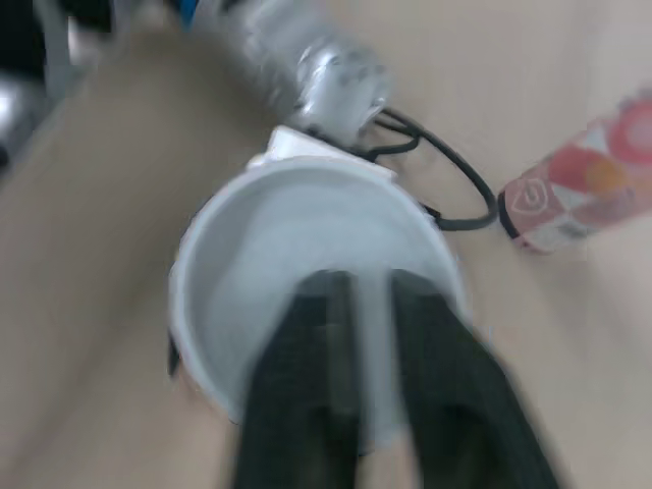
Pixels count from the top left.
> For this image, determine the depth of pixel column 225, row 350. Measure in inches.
3.4 inches
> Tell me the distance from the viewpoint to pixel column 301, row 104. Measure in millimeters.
214 millimeters
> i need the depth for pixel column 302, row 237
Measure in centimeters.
9.9 centimeters
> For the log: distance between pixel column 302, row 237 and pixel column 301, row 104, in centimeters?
13.7 centimeters
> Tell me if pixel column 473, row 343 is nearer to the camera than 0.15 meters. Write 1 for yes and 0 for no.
1
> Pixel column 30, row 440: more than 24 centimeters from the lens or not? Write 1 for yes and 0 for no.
0
